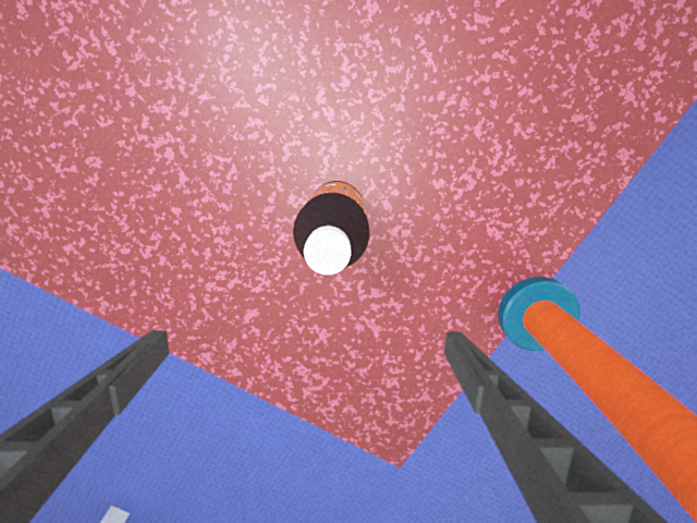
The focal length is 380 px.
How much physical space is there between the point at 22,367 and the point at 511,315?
59.63 inches

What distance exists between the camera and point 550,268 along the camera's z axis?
1.477 ft

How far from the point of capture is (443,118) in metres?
0.403

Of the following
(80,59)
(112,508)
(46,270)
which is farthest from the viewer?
(112,508)

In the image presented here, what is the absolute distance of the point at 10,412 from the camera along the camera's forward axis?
4.246 ft

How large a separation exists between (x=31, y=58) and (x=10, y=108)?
5.8 centimetres

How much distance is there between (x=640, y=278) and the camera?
3.763 ft

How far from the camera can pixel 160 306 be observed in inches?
18.37

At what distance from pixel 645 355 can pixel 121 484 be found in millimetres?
1851

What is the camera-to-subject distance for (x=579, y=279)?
114.9 cm

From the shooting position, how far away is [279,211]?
0.432m

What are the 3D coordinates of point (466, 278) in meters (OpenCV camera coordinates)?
(0.141, 0.020, 0.454)

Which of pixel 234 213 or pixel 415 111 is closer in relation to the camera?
pixel 415 111

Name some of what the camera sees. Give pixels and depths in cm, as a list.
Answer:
- bottle (332, 241): 24.8 cm

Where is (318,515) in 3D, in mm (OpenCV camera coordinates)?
(-112, 947, 1420)

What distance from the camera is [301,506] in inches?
55.38

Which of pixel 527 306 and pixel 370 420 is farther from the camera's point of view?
pixel 370 420

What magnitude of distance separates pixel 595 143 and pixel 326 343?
38.0 cm
